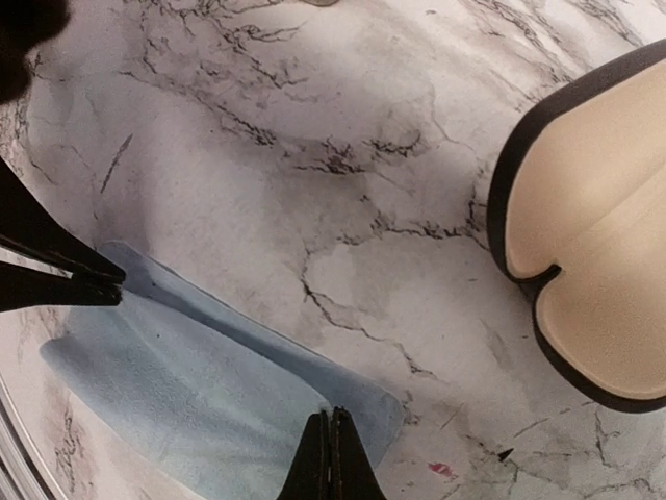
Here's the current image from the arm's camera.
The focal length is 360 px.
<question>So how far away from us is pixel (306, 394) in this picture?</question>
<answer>110 millimetres.</answer>
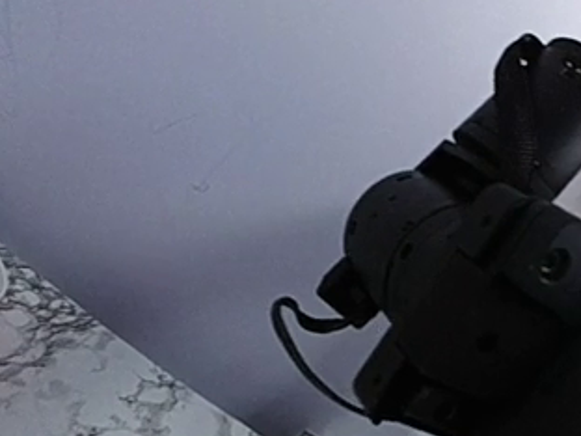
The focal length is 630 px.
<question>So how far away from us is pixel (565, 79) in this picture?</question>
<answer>212 millimetres.</answer>
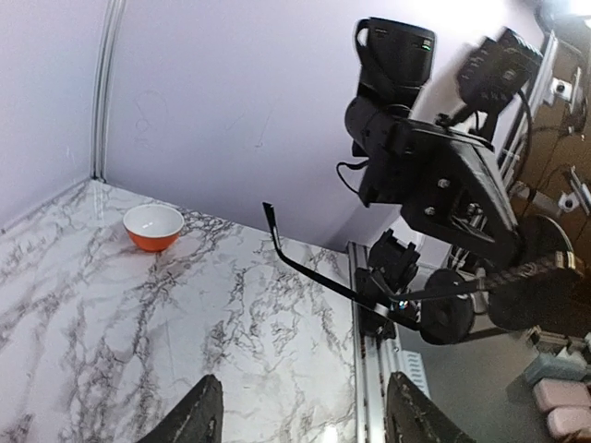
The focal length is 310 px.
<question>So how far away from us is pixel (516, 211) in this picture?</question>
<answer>659 millimetres.</answer>
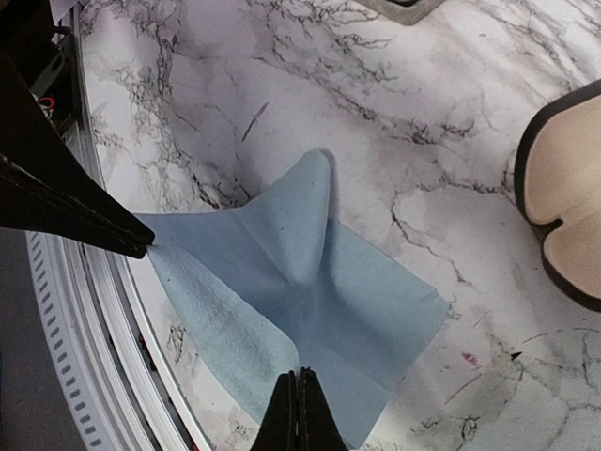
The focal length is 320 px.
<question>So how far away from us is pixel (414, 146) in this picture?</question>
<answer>158 millimetres.</answer>
